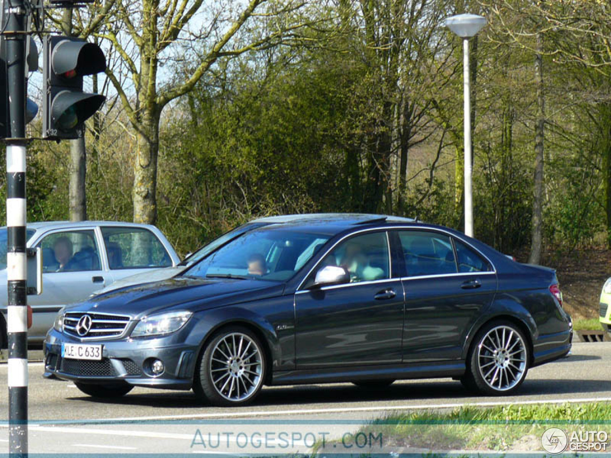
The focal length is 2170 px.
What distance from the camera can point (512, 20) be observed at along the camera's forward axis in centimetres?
4672

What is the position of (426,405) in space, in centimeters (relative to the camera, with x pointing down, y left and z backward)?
(156, -106, -1909)

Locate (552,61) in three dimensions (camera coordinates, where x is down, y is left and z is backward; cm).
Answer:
(-454, -669, -5891)

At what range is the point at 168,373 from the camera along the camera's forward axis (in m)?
18.1

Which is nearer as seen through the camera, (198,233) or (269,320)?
(269,320)

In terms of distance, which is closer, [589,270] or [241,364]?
[241,364]

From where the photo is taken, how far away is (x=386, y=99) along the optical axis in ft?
179

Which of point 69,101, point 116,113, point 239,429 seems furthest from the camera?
point 116,113

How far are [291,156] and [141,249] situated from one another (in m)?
23.9

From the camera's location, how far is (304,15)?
51.2 m

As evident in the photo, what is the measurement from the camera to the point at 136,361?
59.5 ft

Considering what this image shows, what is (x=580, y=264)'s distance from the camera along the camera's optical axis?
203ft

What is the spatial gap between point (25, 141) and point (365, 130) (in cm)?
4218

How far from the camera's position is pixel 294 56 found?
176 feet

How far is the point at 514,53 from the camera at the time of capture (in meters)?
56.4

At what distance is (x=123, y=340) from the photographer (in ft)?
60.0

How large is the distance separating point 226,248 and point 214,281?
1.53 meters

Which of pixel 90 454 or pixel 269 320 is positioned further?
pixel 269 320

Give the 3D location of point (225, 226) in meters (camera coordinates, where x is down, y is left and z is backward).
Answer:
(-0.05, 1.99, -53.91)

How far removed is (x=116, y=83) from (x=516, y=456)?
33611 mm

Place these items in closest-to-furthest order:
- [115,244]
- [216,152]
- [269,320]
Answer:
[269,320] < [115,244] < [216,152]

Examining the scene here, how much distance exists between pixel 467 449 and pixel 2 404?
7.19 m

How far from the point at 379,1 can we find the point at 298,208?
18.3 feet
